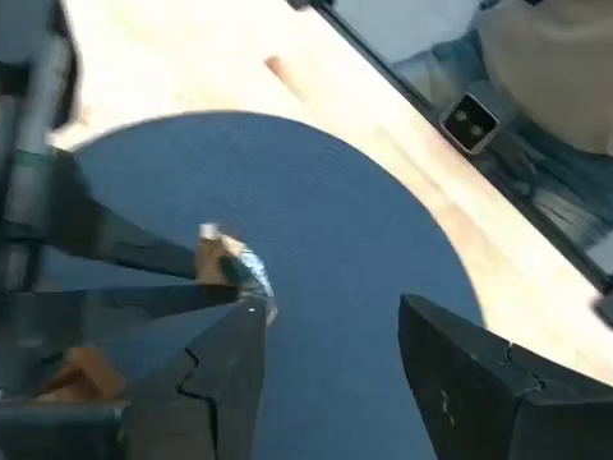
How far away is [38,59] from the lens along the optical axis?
12.6 centimetres

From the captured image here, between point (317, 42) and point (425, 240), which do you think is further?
point (317, 42)

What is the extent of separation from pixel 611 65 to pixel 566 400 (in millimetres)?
714

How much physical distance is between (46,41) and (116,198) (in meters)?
0.185

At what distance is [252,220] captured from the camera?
0.312 meters

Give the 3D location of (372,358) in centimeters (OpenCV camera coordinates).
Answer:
(4.5, 8.8, 28.3)

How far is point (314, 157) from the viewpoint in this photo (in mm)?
346

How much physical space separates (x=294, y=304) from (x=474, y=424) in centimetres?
22.4

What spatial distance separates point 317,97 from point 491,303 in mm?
228

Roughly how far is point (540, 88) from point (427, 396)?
740 millimetres

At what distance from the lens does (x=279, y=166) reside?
1.103ft

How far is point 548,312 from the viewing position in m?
0.327

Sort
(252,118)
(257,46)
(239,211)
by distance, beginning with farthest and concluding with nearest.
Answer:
(257,46) → (252,118) → (239,211)

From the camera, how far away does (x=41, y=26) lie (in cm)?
12.3

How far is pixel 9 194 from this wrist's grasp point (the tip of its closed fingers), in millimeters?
99

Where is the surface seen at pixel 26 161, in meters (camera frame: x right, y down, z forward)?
(-0.084, -0.021, 0.120)

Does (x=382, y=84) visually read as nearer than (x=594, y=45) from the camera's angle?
Yes

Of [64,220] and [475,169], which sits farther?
[475,169]

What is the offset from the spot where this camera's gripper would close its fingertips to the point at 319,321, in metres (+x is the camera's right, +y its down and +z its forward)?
(0.003, 0.044, 0.179)

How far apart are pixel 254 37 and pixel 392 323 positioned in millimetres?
293

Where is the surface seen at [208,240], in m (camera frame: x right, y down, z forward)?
(-0.031, 0.003, 0.129)

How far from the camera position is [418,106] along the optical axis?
0.395 meters

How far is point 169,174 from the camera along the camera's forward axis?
0.316 meters

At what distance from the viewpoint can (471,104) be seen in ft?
1.153

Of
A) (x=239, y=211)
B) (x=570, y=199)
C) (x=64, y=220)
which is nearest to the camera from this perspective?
(x=64, y=220)

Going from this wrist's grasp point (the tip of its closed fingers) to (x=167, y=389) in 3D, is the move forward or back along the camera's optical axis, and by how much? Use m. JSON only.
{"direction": "back", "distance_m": 0.050}

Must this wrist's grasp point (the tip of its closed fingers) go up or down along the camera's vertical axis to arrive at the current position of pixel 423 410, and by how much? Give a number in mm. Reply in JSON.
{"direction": "down", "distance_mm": 20}
